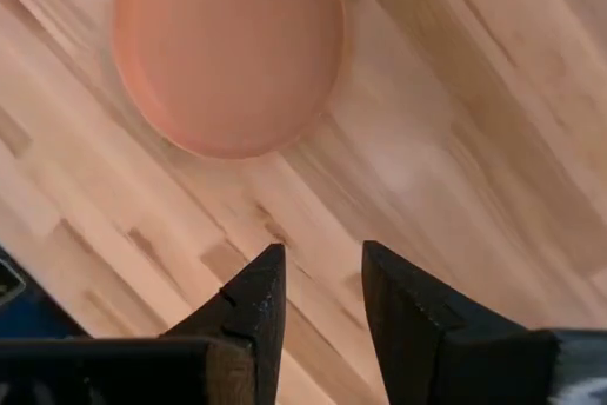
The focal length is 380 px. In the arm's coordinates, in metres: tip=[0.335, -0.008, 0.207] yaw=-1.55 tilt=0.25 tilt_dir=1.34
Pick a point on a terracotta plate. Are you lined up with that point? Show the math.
Terracotta plate: at (229, 45)
Where the gripper would land: (364, 140)
Offset right in the picture ≈ -0.110 m
Offset up in the picture ≈ 0.074 m
Picture right, in the arm's axes = (cos(yaw), sin(yaw)) = (cos(-1.55), sin(-1.55)) = (0.021, -1.000)
Picture up, in the arm's axes = (-sin(yaw), cos(yaw)) = (1.000, 0.021)
Move = offset right × picture right + offset up × picture up = -0.110 × (0.021, -1.000) + 0.074 × (1.000, 0.021) = (0.072, 0.112) m
New position = tip + move = (0.335, -0.008) + (0.072, 0.112) = (0.407, 0.104) m
Distance to move = √(0.072² + 0.112²) = 0.133 m
Lined up (within 0.02 m)? 0.133 ≥ 0.02, so no
